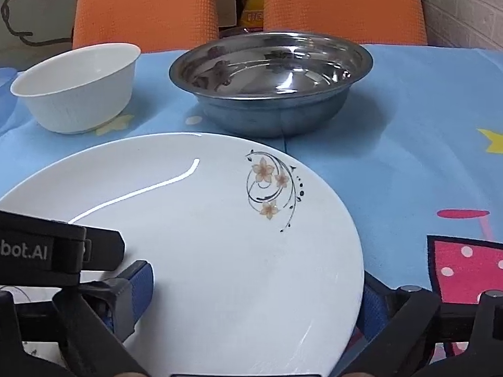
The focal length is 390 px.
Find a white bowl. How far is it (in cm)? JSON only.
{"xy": [72, 92], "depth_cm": 25.2}
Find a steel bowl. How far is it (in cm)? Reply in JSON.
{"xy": [263, 83], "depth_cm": 30.3}
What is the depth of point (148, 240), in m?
0.169
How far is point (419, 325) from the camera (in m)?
0.074
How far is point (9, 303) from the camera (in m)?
0.076
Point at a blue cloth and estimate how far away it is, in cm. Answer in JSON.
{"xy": [402, 153], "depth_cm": 23.9}
